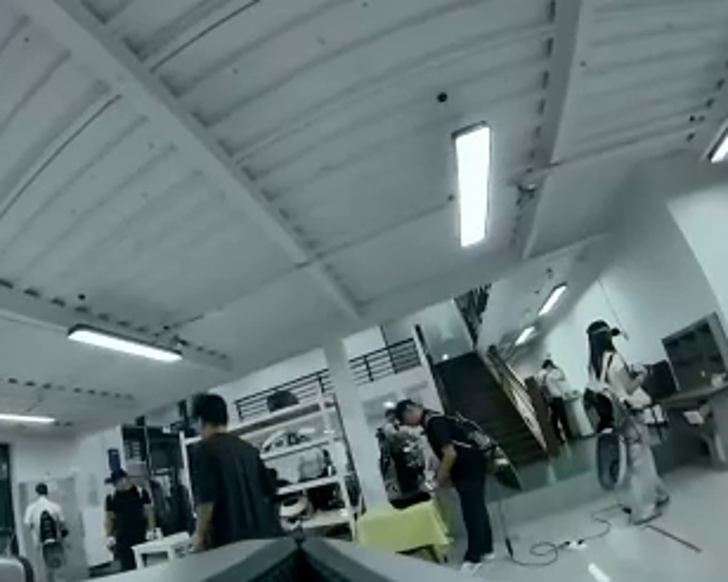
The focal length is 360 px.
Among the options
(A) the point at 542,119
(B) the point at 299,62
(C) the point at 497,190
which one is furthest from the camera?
(C) the point at 497,190

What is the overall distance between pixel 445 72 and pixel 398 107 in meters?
0.357

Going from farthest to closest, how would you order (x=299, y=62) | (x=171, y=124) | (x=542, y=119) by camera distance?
1. (x=542, y=119)
2. (x=299, y=62)
3. (x=171, y=124)

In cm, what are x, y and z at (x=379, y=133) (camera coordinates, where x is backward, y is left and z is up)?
(-238.5, -11.7, 104.6)

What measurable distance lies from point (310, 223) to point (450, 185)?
1.220m

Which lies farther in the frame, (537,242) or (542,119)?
(537,242)

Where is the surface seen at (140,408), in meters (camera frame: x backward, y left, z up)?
(-4.803, 3.566, -1.776)

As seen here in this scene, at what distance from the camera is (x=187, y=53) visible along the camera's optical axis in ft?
4.866

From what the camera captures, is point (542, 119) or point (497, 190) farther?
point (497, 190)

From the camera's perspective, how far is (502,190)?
338.3cm

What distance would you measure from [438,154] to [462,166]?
21.40 inches

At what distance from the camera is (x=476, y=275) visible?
4486mm

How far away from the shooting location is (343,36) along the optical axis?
5.705 feet

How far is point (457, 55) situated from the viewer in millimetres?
2020

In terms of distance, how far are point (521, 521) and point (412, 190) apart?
3.590 meters

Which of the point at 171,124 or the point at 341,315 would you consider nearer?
the point at 171,124

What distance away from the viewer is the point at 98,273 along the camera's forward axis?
7.957ft

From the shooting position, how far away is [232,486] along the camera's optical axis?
1428 mm

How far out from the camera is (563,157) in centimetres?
296.7

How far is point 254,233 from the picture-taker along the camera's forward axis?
9.189ft

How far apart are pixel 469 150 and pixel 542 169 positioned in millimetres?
1129

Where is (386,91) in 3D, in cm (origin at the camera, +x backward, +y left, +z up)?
(-211.4, -15.6, 120.1)

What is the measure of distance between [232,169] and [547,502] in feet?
14.563
